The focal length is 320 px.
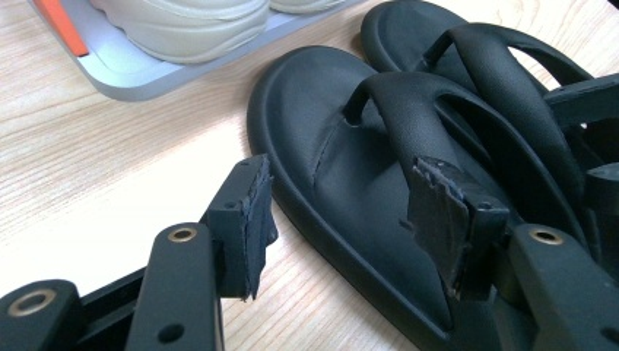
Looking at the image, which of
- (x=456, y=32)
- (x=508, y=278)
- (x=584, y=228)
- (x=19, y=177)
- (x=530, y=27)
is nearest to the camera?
(x=508, y=278)

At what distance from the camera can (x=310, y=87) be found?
189 mm

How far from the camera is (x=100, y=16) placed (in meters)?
0.183

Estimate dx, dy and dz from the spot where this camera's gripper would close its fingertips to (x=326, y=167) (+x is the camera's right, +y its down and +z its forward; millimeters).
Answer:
(-1, -6, 59)

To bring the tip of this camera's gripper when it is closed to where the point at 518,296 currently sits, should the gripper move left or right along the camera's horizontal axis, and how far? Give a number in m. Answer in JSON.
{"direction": "right", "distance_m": 0.035}

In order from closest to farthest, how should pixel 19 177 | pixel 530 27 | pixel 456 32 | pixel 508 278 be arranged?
1. pixel 508 278
2. pixel 19 177
3. pixel 456 32
4. pixel 530 27

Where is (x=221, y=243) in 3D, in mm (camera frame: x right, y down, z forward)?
(-21, 16, 77)

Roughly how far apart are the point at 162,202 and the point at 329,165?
0.087 meters

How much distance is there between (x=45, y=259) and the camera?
13.6 centimetres

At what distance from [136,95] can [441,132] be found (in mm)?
158

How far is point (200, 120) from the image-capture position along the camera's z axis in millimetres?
182

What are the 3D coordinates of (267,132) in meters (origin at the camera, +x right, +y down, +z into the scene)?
(-0.022, -0.023, 0.169)

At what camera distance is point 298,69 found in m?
0.191

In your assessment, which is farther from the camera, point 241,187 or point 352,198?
point 352,198

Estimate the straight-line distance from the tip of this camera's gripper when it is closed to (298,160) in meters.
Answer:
0.059

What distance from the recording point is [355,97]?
6.90 inches

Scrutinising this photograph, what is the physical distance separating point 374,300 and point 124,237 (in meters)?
0.121

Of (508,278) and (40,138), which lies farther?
(40,138)

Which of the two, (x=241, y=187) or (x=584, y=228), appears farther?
(x=584, y=228)

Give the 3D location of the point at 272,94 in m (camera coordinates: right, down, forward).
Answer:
(-0.021, -0.046, 0.179)

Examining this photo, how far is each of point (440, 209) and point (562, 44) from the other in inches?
14.07

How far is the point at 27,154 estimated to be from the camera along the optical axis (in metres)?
0.151

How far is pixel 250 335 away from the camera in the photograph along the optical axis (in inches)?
5.70

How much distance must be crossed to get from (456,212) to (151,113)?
0.539 feet

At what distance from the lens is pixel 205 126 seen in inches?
7.15

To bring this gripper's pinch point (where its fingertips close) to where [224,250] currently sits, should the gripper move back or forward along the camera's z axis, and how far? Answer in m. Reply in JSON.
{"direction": "back", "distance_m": 0.034}
